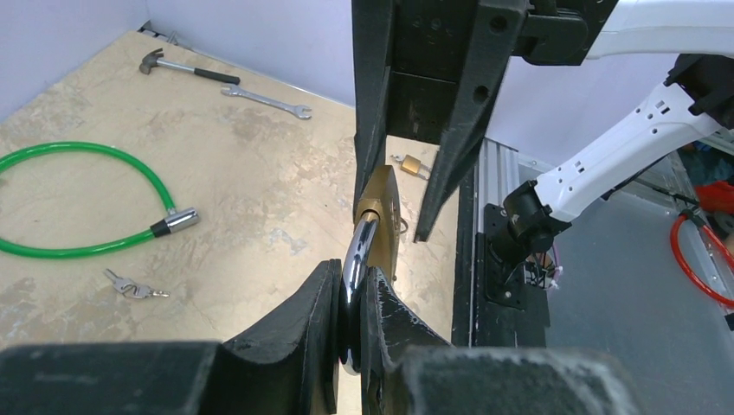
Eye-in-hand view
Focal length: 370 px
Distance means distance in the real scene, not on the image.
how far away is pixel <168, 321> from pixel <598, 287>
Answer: 67.9 centimetres
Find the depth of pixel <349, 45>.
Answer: 71.9 centimetres
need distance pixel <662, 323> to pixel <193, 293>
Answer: 76.4 centimetres
